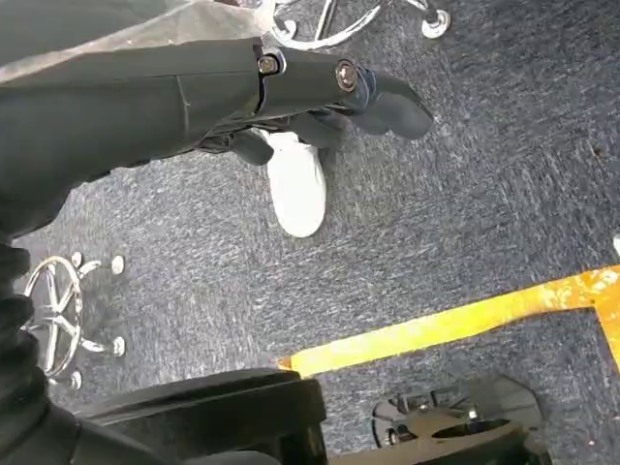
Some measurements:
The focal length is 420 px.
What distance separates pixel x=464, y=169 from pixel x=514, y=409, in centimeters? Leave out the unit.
33.0
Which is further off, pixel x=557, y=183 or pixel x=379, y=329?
pixel x=379, y=329
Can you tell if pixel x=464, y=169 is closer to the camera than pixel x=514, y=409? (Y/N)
N.
